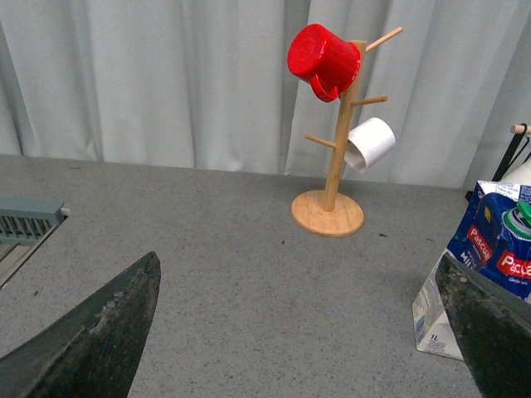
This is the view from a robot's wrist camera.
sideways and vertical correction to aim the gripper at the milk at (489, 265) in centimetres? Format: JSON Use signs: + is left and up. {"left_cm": -19.1, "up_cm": -12.8}
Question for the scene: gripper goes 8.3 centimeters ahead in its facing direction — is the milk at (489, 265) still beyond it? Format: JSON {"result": true}
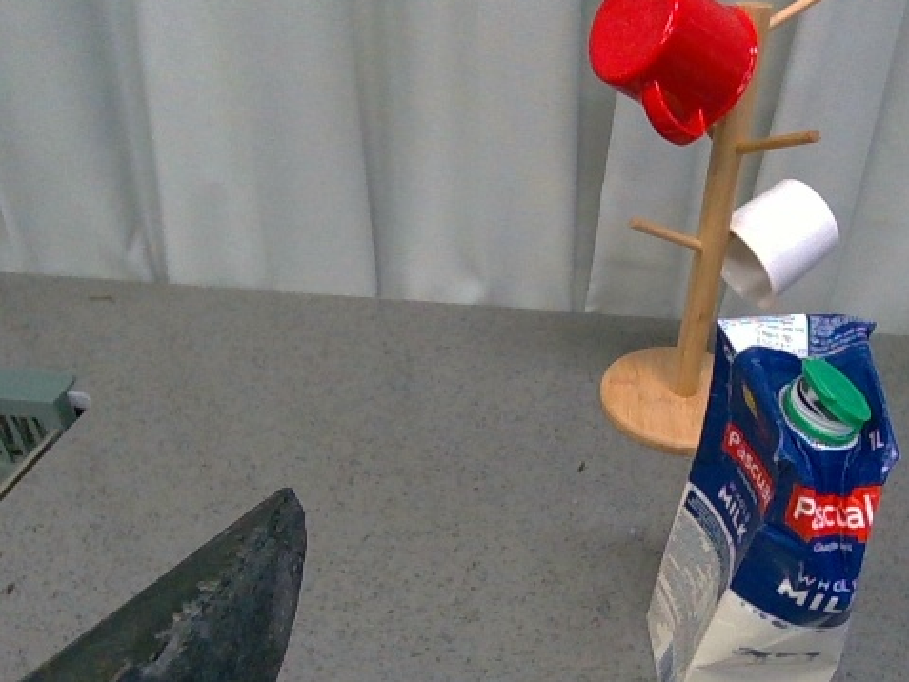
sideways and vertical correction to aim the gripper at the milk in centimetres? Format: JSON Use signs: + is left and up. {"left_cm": -7.6, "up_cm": -12.1}
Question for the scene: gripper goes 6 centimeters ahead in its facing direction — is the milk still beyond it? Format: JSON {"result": true}
